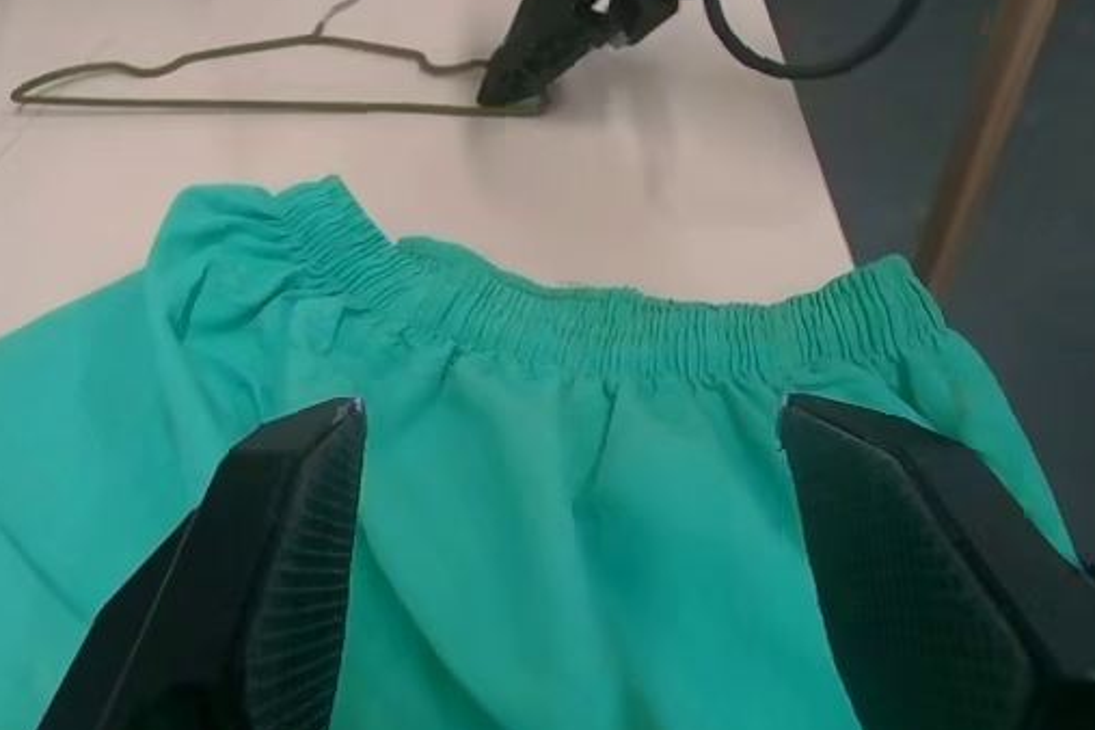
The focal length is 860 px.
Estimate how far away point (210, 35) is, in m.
0.485
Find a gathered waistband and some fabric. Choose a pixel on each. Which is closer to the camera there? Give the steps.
Gathered waistband: at (607, 333), depth ≈ 26.8 cm
Fabric: at (588, 674), depth ≈ 16.9 cm
Comparison: 16.9 < 26.8
Closer to the camera: fabric
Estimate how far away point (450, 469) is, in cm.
22.6
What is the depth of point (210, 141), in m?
0.399
